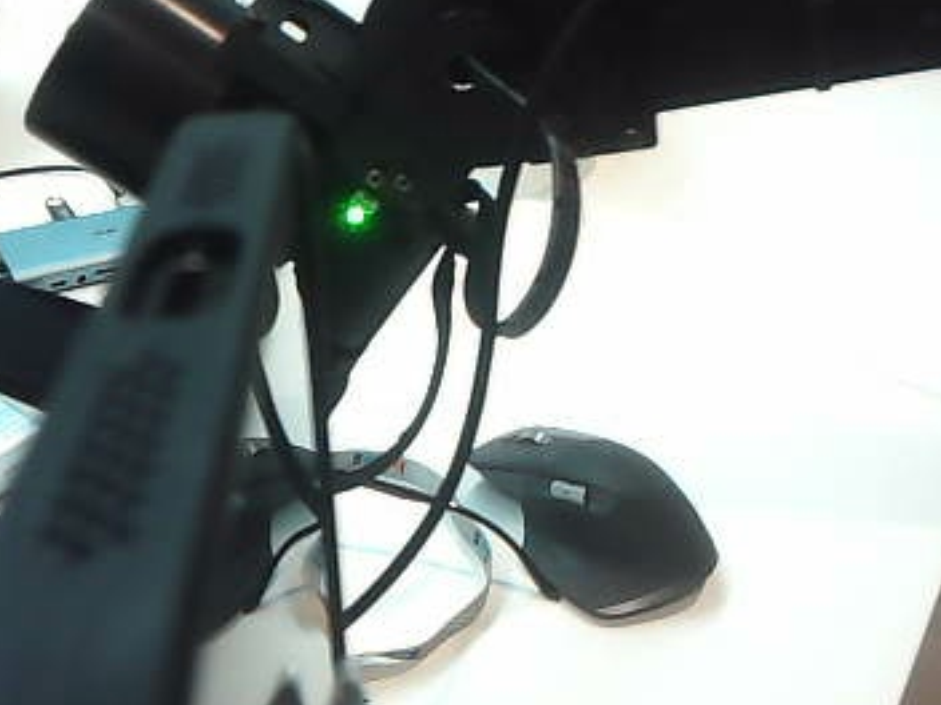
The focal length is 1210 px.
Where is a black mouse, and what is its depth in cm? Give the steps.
Location: (621, 543)
Edge pixels: (548, 428), (655, 606)
Size in the image = sqrt((655 - 548)**2 + (606 - 428)**2) = 208 px
True size ~ 9.5 cm
Depth = focal length * true size / size in the image = 1210 * 9.5 / 208 = 55.3 cm
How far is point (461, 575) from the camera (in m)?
0.546
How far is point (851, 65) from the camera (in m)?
0.274
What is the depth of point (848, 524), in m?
0.603
